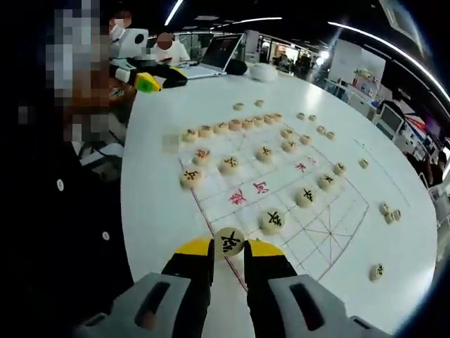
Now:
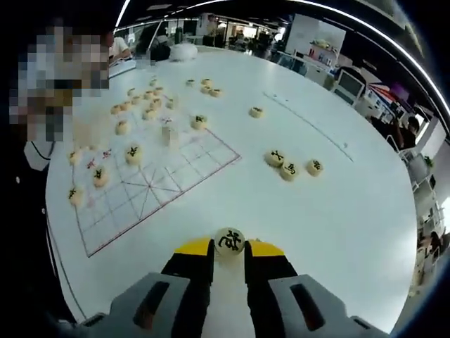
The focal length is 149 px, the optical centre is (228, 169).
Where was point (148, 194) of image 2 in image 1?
[331, 242]
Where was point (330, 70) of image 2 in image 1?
[371, 102]
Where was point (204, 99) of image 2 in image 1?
[326, 142]
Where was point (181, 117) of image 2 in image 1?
[321, 160]
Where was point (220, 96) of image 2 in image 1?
[335, 140]
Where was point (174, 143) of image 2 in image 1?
[331, 189]
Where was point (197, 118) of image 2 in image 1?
[340, 166]
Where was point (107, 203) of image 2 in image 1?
[290, 256]
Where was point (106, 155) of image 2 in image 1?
[260, 190]
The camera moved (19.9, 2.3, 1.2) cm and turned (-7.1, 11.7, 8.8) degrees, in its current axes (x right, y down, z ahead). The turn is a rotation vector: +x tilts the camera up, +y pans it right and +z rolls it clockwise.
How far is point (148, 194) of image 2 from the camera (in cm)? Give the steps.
Same point in image 1: (331, 242)
Lens distortion: too large to triangulate
Estimated depth ≈ 15.3 cm
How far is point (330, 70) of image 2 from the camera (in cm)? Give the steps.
Same point in image 1: (371, 102)
Lens distortion: too large to triangulate
Estimated depth ≈ 221.3 cm
